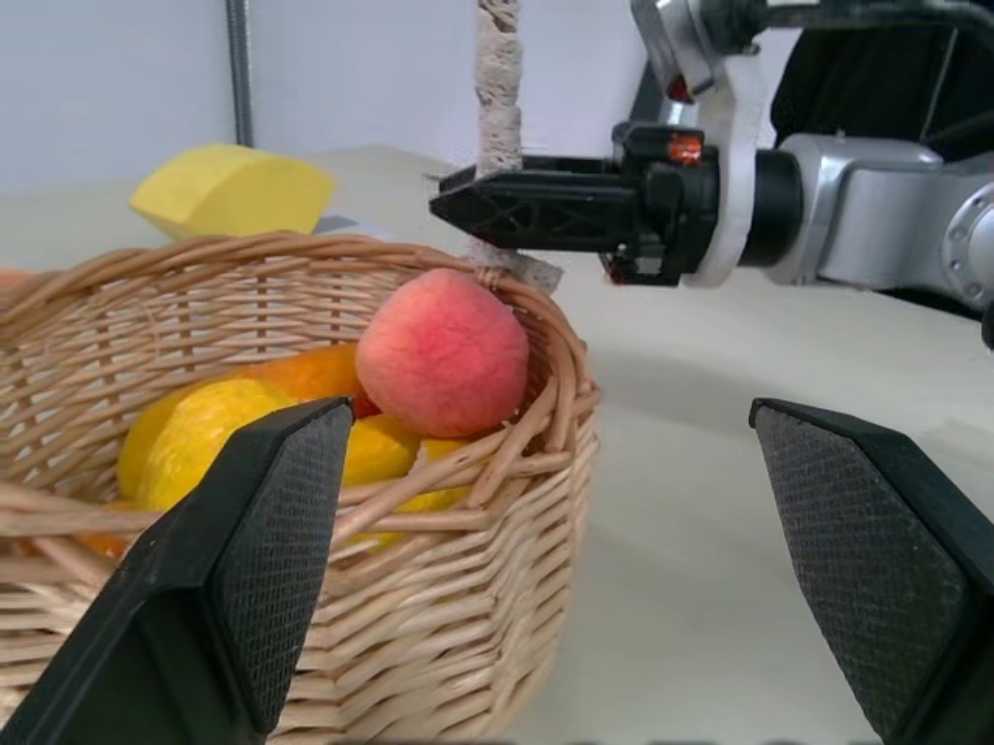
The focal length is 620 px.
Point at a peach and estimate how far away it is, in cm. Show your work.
Position in the image: (443, 348)
Edge pixels: (381, 306), (511, 414)
Size in pixels = sqrt((511 - 381)**2 + (414 - 306)**2) = 169 px
True size ~ 6.0 cm
Distance = focal length * true size / size in pixels = 620 * 6.0 / 169 = 22.0 cm
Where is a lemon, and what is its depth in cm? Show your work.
Position in the image: (202, 422)
Edge pixels: (139, 484), (260, 382)
Size in pixels = sqrt((260 - 139)**2 + (484 - 382)**2) = 158 px
True size ~ 4.8 cm
Distance = focal length * true size / size in pixels = 620 * 4.8 / 158 = 18.8 cm
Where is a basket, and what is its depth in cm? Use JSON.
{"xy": [432, 637], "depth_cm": 14.5}
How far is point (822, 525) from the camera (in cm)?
8.4
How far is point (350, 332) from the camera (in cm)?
29.0
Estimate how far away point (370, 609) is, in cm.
12.8
